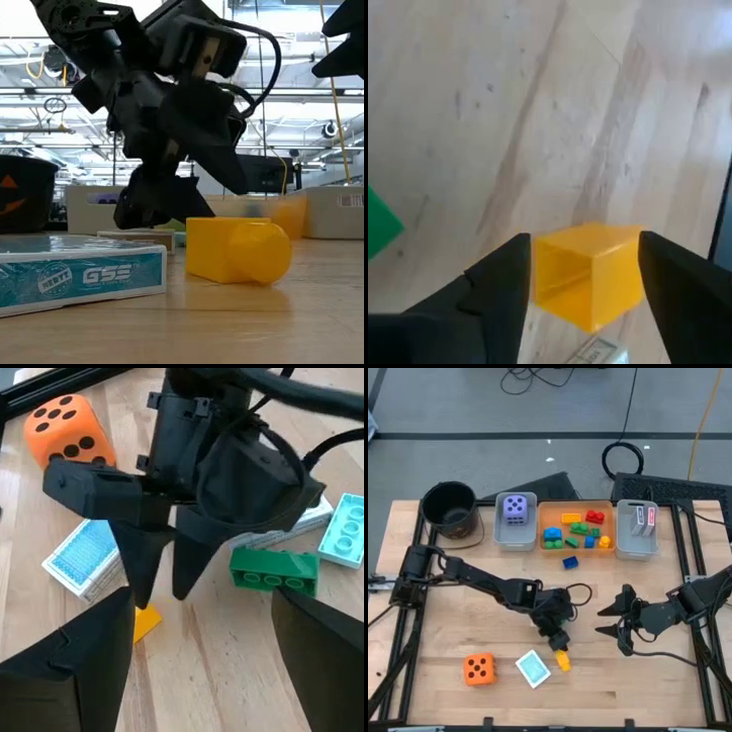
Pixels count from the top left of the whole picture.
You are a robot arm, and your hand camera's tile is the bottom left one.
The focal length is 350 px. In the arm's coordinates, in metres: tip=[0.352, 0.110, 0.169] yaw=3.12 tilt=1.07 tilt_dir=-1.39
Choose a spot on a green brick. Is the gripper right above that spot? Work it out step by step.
Green brick: pixel (274, 568)
Spot straight below the gripper: (271, 714)
Error right in the picture ≈ 0.023 m
Error up in the picture ≈ 0.091 m
Picture right, in the arm's axes = (cos(yaw), sin(yaw)) = (cos(3.12), sin(3.12)) = (-1.000, 0.022)
Picture up, in the arm's axes = (-sin(yaw), cos(yaw)) = (-0.022, -1.000)
Move = error right × picture right + error up × picture up = 0.023 × (-1.000, 0.022) + 0.091 × (-0.022, -1.000) = (-0.025, -0.090) m
New position = tip + move = (0.352, 0.110) + (-0.025, -0.090) = (0.327, 0.020) m
Distance to move = √((-0.025)² + (-0.090)²) = 0.093 m
Lined up (within 0.02 m)? 0.093 ≥ 0.02, so no
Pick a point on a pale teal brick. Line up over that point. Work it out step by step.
Pale teal brick: pixel (350, 528)
Spot straight below the gripper: (271, 714)
Error right in the picture ≈ 0.088 m
Error up in the picture ≈ 0.129 m
Picture right, in the arm's axes = (cos(yaw), sin(yaw)) = (cos(3.12), sin(3.12)) = (-1.000, 0.022)
Picture up, in the arm's axes = (-sin(yaw), cos(yaw)) = (-0.022, -1.000)
Move = error right × picture right + error up × picture up = 0.088 × (-1.000, 0.022) + 0.129 × (-0.022, -1.000) = (-0.091, -0.127) m
New position = tip + move = (0.352, 0.110) + (-0.091, -0.127) = (0.261, -0.017) m
Distance to move = √((-0.091)² + (-0.127)²) = 0.156 m
Already lined up (within 0.02 m)? 0.156 ≥ 0.02, so no
